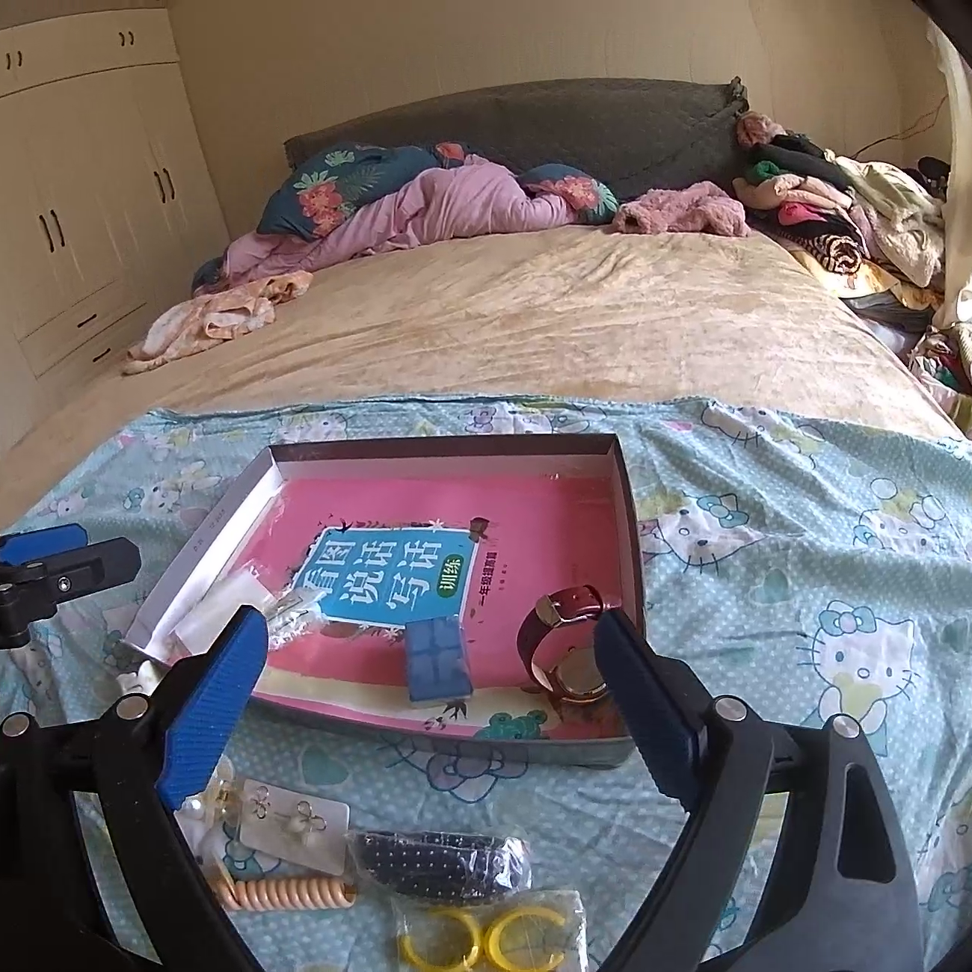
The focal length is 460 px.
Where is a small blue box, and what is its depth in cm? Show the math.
Location: (436, 656)
Edge pixels: (406, 665), (465, 656)
Size in pixels = √((465 - 406)² + (665 - 656)²) = 60 px
Physical size ≈ 2.9 cm
Depth = focal length × physical size / size in pixels = 460 × 2.9 / 60 = 22.2 cm
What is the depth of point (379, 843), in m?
0.15
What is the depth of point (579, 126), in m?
1.33
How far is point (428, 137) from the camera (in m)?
1.56
